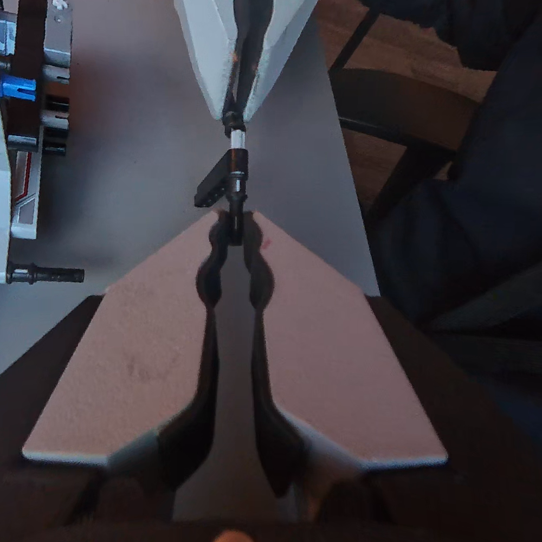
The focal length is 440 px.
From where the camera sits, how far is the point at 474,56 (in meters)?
0.362

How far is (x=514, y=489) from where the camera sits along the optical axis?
0.065m

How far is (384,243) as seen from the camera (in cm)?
33.3

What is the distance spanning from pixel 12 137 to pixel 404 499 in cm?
12.8

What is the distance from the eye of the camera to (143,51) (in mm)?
229

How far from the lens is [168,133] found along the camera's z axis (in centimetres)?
21.2

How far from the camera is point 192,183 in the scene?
206 mm

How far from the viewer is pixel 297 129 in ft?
0.836

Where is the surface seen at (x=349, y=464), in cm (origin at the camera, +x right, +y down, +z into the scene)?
(1.1, 2.8, 6.6)

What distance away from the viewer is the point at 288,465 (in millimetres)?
75

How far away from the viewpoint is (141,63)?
225mm

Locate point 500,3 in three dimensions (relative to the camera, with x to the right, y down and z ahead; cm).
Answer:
(15.9, -19.0, 31.4)

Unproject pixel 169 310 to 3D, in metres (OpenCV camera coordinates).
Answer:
(-0.022, 0.008, 0.091)
